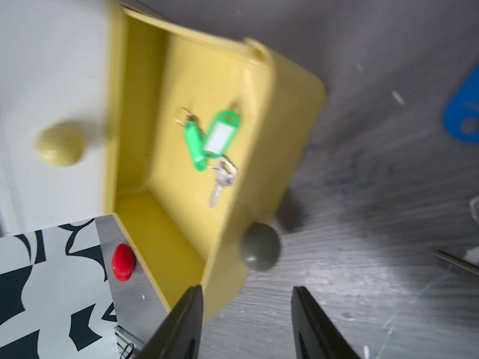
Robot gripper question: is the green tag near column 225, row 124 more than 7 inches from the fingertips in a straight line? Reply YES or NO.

NO

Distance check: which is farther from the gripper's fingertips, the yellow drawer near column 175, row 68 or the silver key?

The yellow drawer

